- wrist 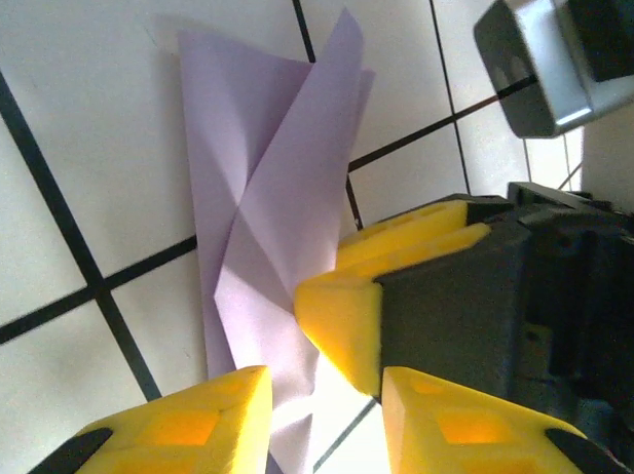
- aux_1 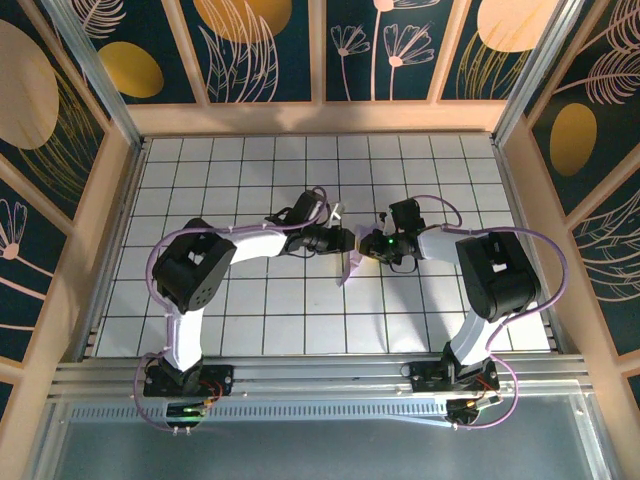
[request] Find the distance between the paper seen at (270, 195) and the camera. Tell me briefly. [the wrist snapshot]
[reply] 5.4 inches from the camera.
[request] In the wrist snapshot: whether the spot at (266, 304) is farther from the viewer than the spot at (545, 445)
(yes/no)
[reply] yes
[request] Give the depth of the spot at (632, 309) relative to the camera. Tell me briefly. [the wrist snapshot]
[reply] 3.6 inches.
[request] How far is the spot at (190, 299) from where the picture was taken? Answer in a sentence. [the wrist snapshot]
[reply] The camera is 4.8 inches from the spot at (190, 299).
